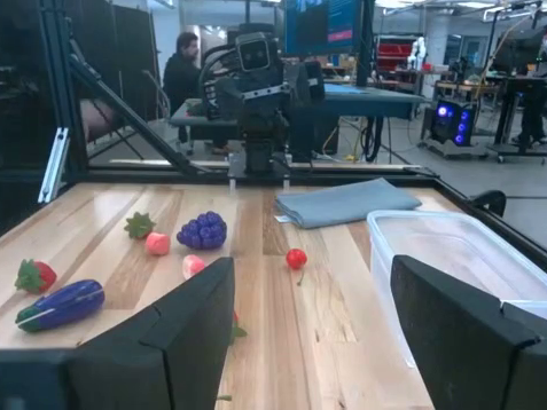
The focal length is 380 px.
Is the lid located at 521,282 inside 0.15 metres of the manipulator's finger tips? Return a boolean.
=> false
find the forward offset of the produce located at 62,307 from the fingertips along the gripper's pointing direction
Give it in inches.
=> 7.6 inches or so.
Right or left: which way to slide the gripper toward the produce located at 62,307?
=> Left, as far as I can tell.
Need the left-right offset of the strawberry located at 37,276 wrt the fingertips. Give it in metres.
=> Maybe 0.266 metres to the left.
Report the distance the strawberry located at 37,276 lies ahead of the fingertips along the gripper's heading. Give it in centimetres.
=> Something like 24.2 centimetres.
